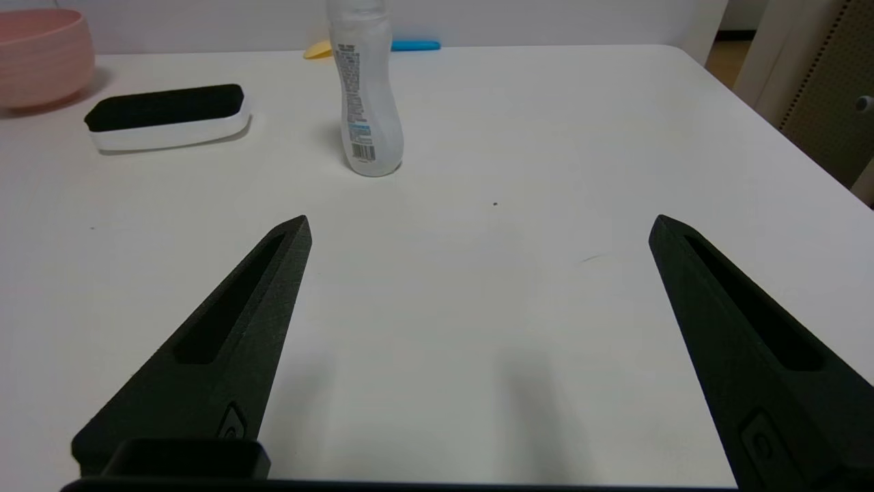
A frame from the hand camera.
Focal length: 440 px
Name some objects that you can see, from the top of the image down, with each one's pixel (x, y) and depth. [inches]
clear plastic bottle: [361, 34]; 11.4 in
pink bowl: [47, 56]; 16.7 in
black and white eraser: [181, 117]; 15.3 in

